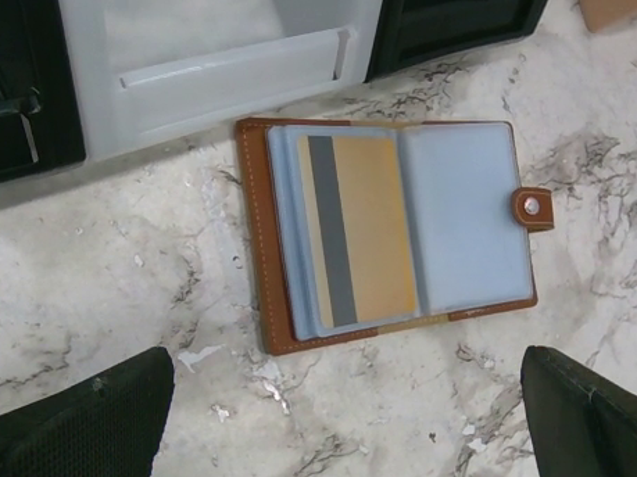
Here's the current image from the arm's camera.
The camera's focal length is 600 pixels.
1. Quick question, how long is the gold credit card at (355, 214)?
8.6 centimetres
